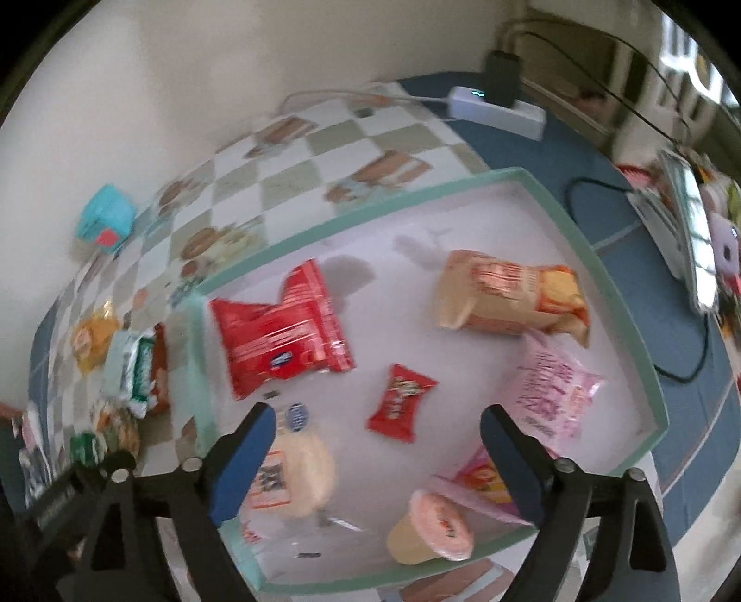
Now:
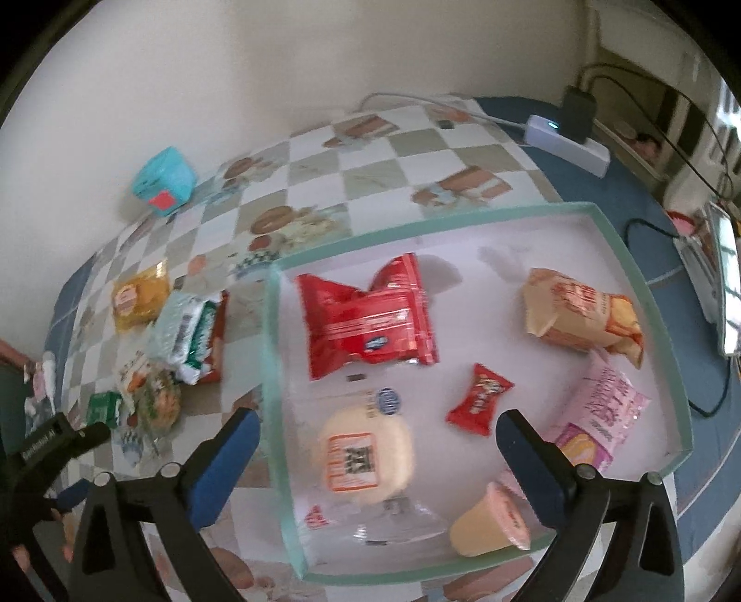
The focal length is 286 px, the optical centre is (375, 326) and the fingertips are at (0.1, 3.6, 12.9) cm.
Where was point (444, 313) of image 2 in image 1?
[358, 315]
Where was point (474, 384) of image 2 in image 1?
[389, 388]
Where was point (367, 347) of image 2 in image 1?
[273, 364]
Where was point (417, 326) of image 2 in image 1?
[323, 335]
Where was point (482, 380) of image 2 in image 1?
[398, 383]
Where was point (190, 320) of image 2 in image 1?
[130, 358]
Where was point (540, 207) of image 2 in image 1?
[459, 182]
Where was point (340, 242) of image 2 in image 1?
[248, 260]
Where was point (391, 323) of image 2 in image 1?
[293, 337]
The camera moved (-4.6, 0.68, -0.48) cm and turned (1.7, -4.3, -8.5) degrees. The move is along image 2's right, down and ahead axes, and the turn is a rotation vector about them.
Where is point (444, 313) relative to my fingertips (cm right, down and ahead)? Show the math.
In image 1: (358, 315)
Lens distortion: small
Without the rotation = (358, 315) rotated by (-1.7, 4.3, 8.5) degrees = (381, 323)
Parallax in x = 381 − 444 = -63 px
Pixels from centre = 381 − 375 = 6 px
Depth = (focal length × move right − pixels from centre × move ahead) / parallax = (286 × (-4.6) − 6 × (-0.48)) / (-63) = (-1315.6 − (-2.88)) / (-63) = -1312.72 / (-63) = 20.8 cm
Right of the camera = (x − centre x) × depth / focal length = (444 − 375) × 20.8 / 286 = 5.0 cm
Down from the camera = (y − centre y) × depth / focal length = (313 − 326) × 20.8 / 286 = -0.9 cm
Offset = (right, down, depth) − fingertips = (5.0, -0.9, 20.8) − (0.1, 3.6, 12.9) = (4.9, -4.5, 7.9) cm
Would closing now pinch that exact spot? no
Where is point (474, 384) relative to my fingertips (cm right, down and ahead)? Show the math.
In image 1: (389, 388)
Lens distortion: too large to triangulate
Estimated depth ≈ 16.9 cm
Right of the camera ≈ 6.2 cm
Down from the camera ≈ 3.6 cm
Offset = (right, down, depth) − fingertips = (6.2, 3.6, 16.9) − (0.1, 3.6, 12.9) = (6.1, 0.0, 4.0) cm
Would closing now pinch that exact spot? no
